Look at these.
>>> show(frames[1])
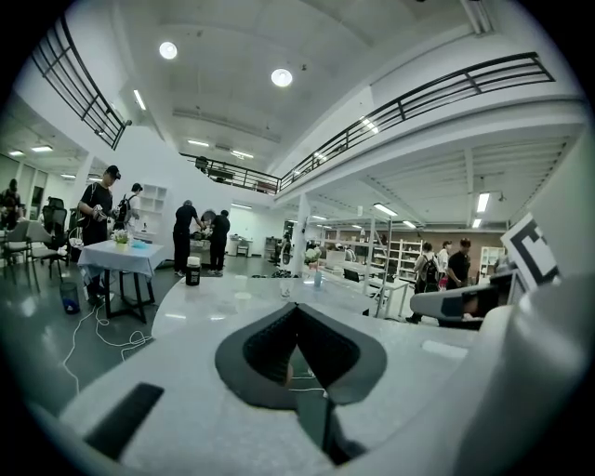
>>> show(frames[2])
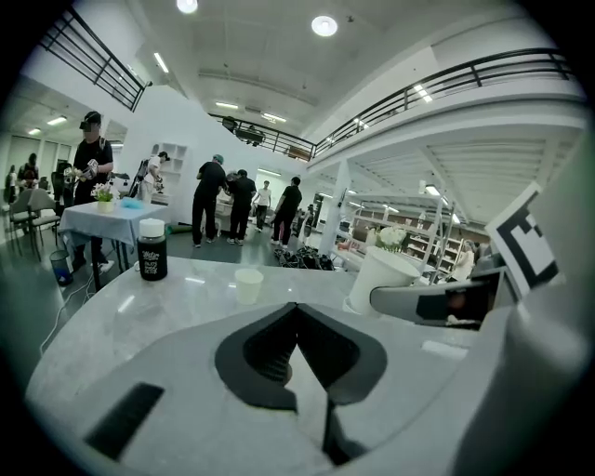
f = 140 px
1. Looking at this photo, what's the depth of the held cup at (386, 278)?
0.4 ft
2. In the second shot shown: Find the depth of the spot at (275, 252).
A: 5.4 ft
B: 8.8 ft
B
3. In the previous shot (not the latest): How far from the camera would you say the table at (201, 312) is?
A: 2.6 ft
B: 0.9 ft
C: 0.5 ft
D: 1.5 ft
D
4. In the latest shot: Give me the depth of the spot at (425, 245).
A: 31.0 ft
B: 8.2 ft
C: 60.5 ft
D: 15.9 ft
D
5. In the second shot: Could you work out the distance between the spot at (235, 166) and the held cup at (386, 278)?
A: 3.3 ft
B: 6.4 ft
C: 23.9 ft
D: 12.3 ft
D
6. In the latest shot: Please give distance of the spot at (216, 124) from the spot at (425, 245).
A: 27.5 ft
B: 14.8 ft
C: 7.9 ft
A
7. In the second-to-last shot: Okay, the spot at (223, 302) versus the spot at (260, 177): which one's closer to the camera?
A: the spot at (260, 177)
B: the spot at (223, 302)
B
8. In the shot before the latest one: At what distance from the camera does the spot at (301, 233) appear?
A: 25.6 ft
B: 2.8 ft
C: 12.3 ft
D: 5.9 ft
C
